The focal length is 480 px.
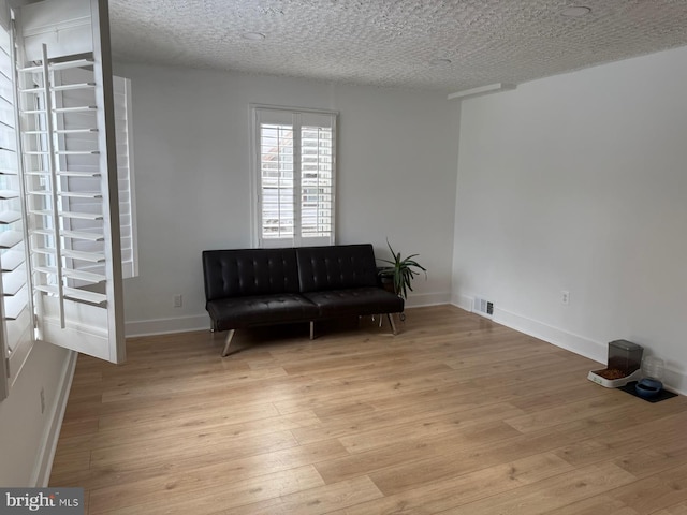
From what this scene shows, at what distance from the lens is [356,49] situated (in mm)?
3641

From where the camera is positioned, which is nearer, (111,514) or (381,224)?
(111,514)

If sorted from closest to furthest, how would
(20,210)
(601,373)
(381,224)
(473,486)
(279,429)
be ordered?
(20,210) → (473,486) → (279,429) → (601,373) → (381,224)

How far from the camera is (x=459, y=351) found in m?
4.25

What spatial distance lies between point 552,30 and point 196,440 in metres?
3.30

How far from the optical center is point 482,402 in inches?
129

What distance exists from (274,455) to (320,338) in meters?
1.92

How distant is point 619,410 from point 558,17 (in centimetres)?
251

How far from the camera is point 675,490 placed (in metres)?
2.38

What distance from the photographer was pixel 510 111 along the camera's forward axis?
4840 millimetres

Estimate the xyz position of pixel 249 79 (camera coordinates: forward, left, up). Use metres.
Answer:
(4.58, 0.89, 1.68)

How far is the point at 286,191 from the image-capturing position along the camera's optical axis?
484cm

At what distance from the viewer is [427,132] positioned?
5422mm

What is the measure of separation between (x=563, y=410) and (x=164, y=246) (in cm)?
353

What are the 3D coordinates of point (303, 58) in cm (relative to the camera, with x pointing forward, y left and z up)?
(393, 33, 162)

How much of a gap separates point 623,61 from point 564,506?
3.26 meters

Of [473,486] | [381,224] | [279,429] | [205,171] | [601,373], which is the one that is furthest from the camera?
[381,224]

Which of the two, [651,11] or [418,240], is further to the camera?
[418,240]

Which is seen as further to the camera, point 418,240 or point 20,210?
point 418,240

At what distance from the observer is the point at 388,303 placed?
454cm

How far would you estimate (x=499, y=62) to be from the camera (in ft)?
12.8

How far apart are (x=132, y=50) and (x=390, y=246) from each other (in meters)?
3.11

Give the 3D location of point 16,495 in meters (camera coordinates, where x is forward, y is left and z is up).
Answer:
(1.80, 1.21, -0.88)
